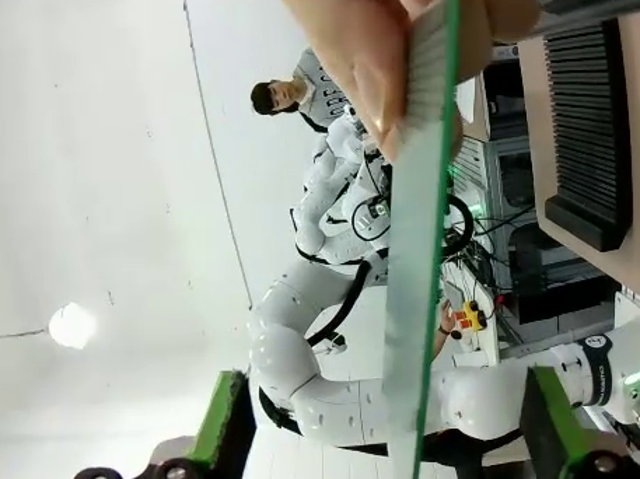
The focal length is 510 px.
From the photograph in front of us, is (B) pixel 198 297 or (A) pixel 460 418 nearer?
(A) pixel 460 418

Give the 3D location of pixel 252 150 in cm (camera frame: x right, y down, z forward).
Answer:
(-70.3, -91.5, 514.9)

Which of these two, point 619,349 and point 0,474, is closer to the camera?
point 619,349

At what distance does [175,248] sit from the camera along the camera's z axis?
212.33 inches

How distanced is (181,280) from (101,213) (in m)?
1.162

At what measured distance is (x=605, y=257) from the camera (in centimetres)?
64.4

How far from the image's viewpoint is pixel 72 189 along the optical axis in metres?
4.990

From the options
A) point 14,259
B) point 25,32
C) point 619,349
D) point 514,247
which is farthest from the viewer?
point 14,259

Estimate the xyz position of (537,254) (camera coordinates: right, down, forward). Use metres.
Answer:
(0.910, 0.063, 1.989)

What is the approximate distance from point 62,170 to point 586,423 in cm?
530.1

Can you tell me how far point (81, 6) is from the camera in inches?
171.58

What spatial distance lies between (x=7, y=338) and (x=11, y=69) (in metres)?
3.066

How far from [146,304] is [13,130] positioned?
2.462 metres

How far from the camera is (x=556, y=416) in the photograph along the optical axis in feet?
0.386

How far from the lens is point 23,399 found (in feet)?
16.573

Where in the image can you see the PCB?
[423, 213]

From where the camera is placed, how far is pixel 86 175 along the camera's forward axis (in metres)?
4.969

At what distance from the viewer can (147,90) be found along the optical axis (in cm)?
478.7
